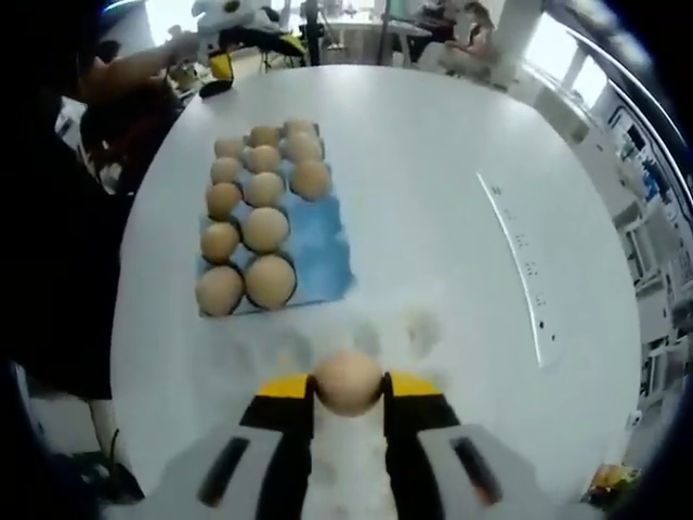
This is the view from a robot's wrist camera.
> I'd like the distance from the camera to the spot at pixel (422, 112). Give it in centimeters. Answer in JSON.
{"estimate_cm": 34.4}
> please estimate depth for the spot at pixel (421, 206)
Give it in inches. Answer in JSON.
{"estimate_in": 9.9}
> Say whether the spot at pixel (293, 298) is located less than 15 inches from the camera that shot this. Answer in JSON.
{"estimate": true}
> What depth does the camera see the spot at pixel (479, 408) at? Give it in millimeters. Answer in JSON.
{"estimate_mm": 168}
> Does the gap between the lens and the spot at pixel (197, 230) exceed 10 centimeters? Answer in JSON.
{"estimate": true}
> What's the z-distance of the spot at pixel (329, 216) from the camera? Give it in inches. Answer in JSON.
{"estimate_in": 8.3}
